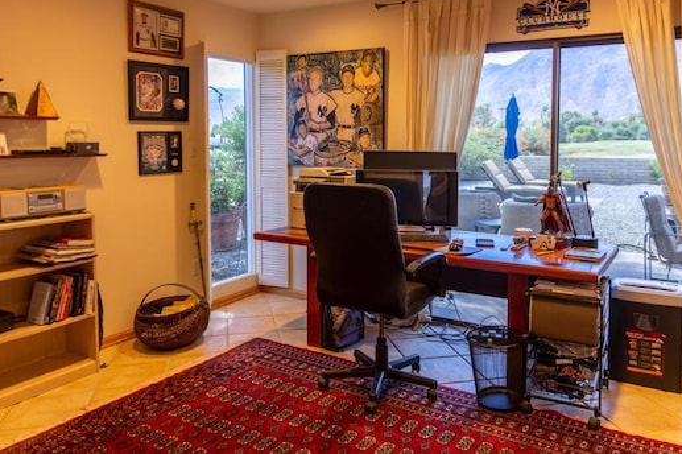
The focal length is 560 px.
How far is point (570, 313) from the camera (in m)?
2.654
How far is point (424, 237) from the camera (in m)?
3.336
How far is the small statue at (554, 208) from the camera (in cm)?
317.2
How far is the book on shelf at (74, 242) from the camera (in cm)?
309.7
